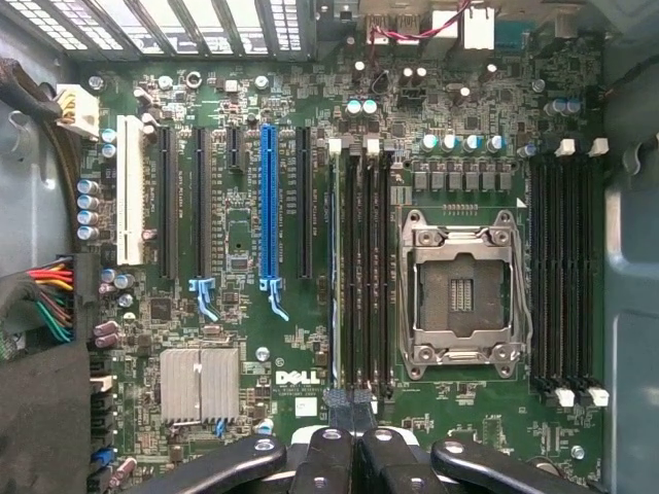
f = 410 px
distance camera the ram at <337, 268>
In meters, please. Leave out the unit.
0.243
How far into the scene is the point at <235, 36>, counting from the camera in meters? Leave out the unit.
0.222
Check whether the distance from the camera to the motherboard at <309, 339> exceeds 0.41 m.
No.
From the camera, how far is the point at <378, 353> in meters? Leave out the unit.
0.248
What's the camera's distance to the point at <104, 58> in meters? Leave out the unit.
0.244
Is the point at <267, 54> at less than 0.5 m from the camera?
Yes.
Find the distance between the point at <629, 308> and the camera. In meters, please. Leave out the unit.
0.236
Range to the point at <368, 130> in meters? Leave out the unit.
0.251
